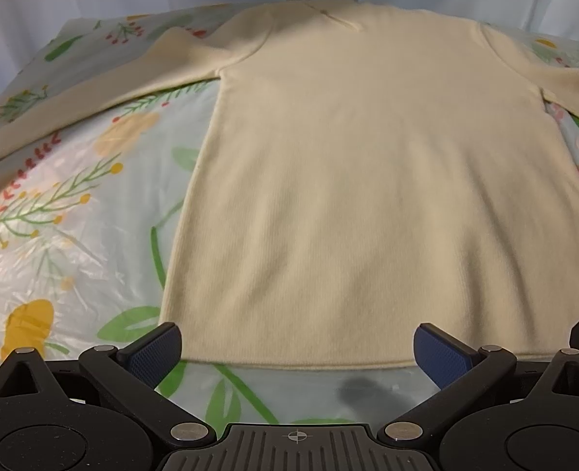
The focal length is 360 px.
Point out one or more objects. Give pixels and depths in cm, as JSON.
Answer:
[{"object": "floral plastic sheet", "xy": [52, 218], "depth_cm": 29.6}]

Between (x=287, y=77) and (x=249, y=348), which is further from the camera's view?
(x=287, y=77)

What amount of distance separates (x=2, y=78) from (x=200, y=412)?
2.588ft

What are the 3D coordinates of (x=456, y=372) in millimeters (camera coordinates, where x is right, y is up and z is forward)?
(56, -46, 108)

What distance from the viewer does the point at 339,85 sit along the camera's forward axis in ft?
1.187

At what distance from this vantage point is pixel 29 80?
0.482 meters

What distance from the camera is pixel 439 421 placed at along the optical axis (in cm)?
6.0

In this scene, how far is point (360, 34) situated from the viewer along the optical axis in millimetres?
426

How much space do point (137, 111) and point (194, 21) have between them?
22.6cm

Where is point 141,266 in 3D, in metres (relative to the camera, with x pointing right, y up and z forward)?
(-0.114, -0.023, 0.264)

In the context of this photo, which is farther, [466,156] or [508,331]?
[466,156]

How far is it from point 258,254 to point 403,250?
0.103m

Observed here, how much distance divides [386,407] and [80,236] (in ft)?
0.902

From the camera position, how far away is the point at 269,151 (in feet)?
1.033

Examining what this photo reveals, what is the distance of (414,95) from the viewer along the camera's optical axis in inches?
13.67

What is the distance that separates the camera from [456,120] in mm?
322

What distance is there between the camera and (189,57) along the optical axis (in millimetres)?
414

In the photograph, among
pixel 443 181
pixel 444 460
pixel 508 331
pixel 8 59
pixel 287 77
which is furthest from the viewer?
pixel 8 59
